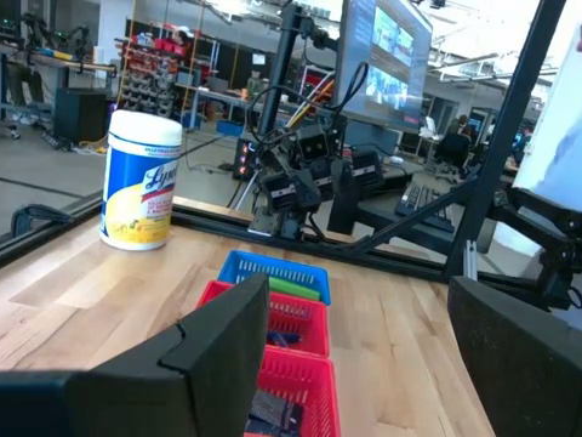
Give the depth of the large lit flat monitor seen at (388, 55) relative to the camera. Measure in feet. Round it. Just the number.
3
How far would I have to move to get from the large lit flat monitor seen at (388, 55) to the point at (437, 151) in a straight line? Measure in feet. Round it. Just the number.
11
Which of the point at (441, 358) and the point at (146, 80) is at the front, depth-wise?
point at (441, 358)
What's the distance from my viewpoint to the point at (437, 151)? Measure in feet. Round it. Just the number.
13
